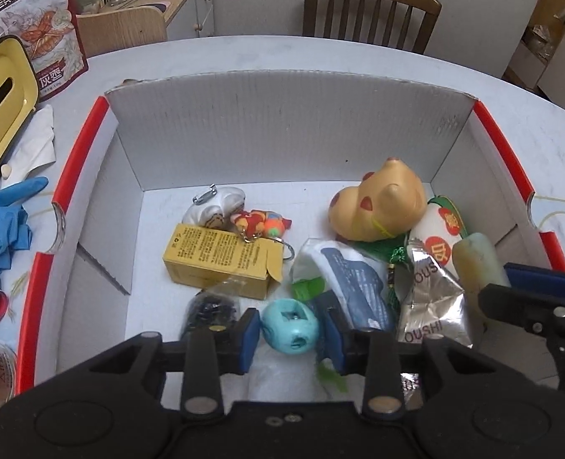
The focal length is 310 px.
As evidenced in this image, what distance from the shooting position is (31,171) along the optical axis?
0.272m

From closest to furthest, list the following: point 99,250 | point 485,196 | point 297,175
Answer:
point 99,250
point 485,196
point 297,175

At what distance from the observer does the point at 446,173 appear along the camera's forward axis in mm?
249

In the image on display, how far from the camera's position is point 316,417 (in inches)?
2.14

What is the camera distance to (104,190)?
179 millimetres

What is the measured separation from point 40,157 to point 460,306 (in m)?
0.416

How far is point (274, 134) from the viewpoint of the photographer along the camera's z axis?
0.223m

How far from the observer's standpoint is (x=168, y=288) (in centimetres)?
21.5

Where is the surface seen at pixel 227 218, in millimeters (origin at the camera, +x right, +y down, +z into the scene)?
(-37, -8, 207)

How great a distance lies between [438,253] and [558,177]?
35.1 cm

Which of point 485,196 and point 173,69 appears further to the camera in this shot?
point 173,69

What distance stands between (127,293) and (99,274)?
0.043 meters

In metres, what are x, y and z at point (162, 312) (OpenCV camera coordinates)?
(-0.086, 0.058, 0.205)

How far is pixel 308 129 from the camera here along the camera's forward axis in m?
0.221

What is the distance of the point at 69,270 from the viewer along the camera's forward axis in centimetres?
12.9

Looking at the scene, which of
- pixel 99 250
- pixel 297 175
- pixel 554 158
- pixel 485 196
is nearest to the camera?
pixel 99 250

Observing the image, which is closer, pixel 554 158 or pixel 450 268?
pixel 450 268

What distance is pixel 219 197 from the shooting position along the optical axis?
0.698ft

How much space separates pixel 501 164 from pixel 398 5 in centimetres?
96.1

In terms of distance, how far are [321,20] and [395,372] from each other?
1065mm

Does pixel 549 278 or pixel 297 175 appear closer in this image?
pixel 549 278

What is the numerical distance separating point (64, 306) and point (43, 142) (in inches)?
11.27

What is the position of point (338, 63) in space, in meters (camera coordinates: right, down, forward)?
(0.076, -0.236, 0.392)
